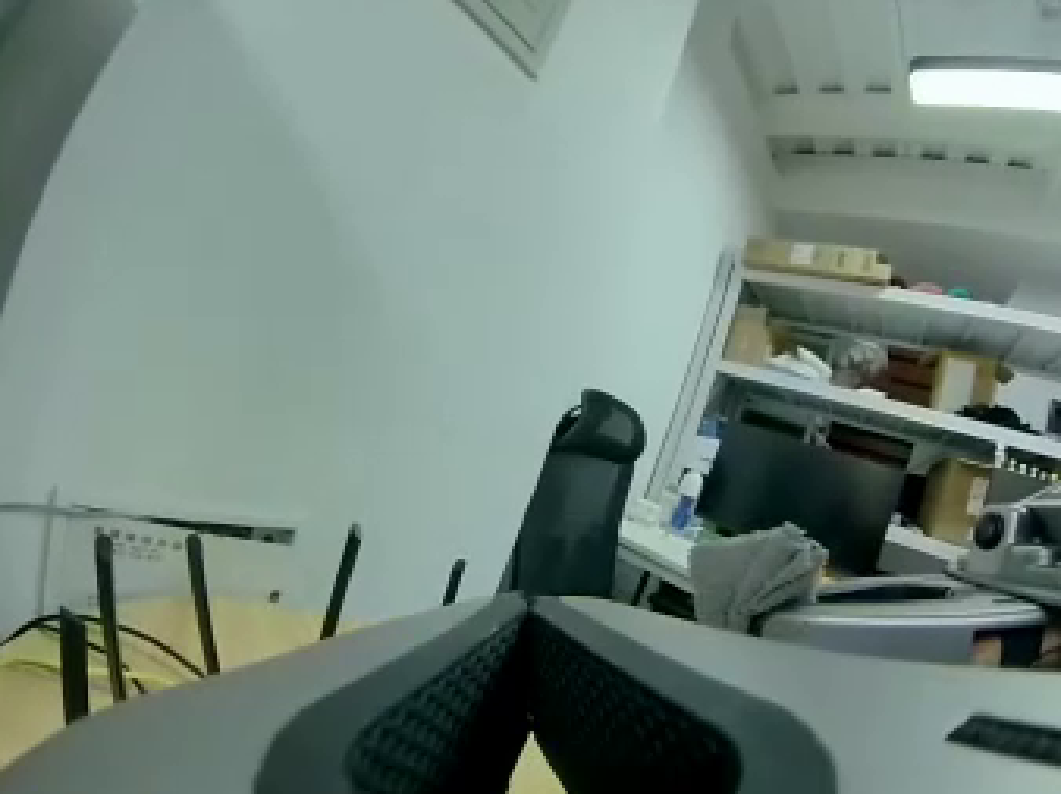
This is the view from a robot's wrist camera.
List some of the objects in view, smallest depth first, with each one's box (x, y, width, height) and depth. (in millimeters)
- grey cloth: [687, 524, 139, 110]; 161 mm
- black office chair: [502, 389, 145, 210]; 1197 mm
- cardboard box: [917, 458, 78, 88]; 1298 mm
- black computer monitor: [697, 424, 207, 150]; 1477 mm
- cardboard box: [744, 239, 147, 47]; 1648 mm
- cardboard box: [722, 304, 50, 63]; 1899 mm

